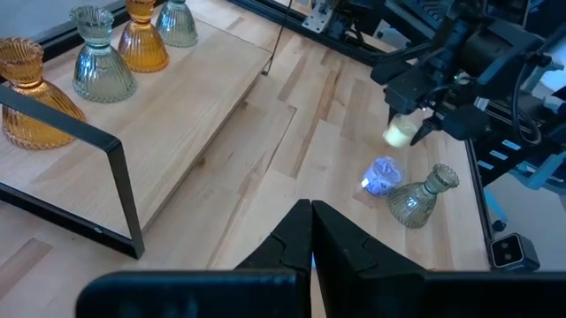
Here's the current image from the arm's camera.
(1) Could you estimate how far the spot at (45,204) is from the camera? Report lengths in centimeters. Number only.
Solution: 25.9
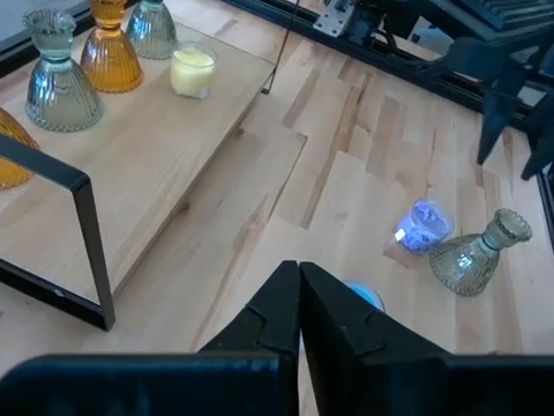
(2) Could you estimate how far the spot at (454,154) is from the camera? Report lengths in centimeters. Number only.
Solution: 61.2
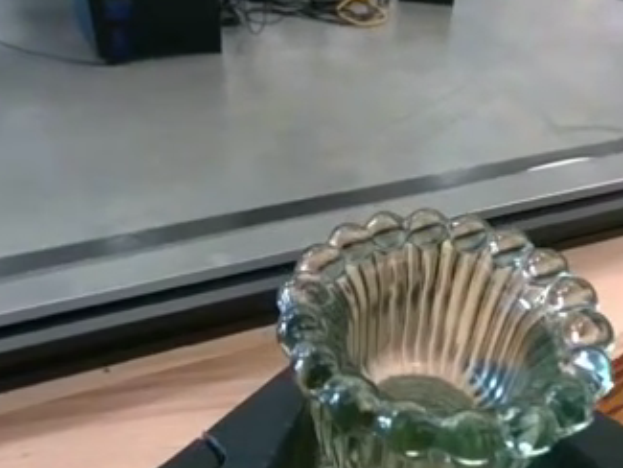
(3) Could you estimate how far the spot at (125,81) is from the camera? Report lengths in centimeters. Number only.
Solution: 217.4
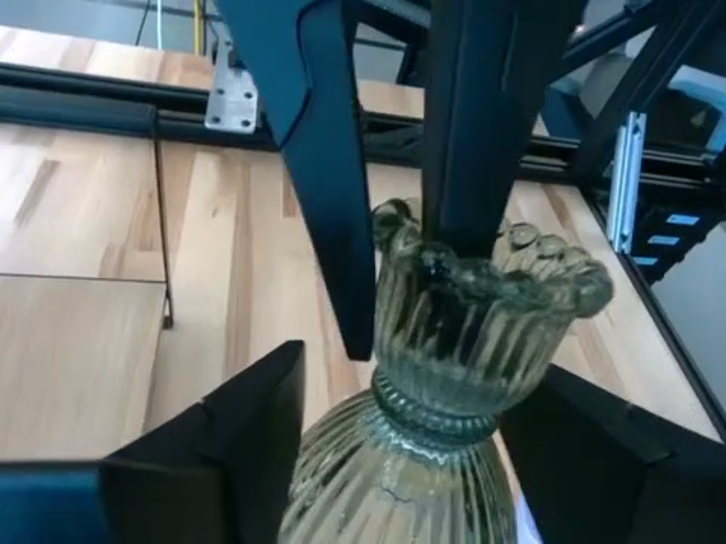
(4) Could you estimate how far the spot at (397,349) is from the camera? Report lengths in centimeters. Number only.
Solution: 8.2
